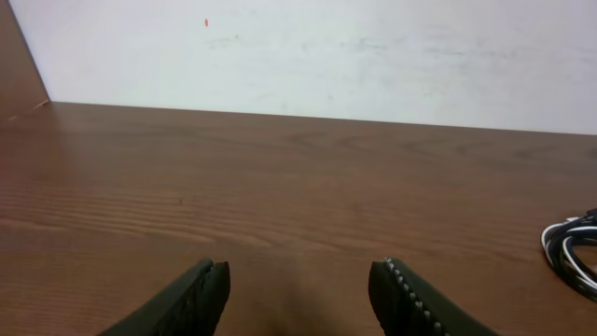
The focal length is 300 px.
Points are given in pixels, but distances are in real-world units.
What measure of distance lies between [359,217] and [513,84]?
1.418 ft

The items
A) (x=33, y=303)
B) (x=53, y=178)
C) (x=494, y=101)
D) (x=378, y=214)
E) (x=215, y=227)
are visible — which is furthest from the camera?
(x=494, y=101)

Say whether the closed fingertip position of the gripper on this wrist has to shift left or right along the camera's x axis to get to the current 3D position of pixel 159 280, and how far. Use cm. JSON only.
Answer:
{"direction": "left", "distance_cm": 13.1}

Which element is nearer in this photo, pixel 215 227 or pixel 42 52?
pixel 215 227

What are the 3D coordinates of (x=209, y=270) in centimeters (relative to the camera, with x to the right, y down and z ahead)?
(-2.5, 2.8, 8.3)

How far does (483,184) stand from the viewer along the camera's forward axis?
439 mm

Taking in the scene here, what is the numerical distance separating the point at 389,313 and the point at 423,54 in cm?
56.0

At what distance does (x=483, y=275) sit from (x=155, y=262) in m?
0.327

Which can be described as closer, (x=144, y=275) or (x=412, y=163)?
(x=144, y=275)

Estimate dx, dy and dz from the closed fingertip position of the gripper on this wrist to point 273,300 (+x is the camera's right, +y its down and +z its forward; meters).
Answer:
(-0.023, 0.084, 0.175)

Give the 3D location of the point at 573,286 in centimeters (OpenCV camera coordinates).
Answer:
(26.3, 11.3, 29.0)

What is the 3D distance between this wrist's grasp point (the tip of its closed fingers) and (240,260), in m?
0.225

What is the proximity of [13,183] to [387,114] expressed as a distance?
23.64 inches

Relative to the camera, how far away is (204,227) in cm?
34.2

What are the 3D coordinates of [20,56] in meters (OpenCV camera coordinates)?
(-0.530, -0.211, 0.567)

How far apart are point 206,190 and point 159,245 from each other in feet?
0.329

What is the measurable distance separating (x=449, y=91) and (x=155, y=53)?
0.560 metres

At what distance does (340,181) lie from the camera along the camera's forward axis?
1.412ft

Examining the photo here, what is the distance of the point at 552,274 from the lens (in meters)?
0.305

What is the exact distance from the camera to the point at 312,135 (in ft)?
1.794

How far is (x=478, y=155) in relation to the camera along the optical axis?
0.512m

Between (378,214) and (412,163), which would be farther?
(412,163)

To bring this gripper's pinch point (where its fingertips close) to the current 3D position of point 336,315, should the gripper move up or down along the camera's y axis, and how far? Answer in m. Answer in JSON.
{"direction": "down", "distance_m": 0.093}

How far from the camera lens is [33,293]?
264 millimetres

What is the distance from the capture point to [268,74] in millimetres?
575

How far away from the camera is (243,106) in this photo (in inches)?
24.13

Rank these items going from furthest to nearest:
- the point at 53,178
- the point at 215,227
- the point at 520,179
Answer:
the point at 520,179
the point at 53,178
the point at 215,227
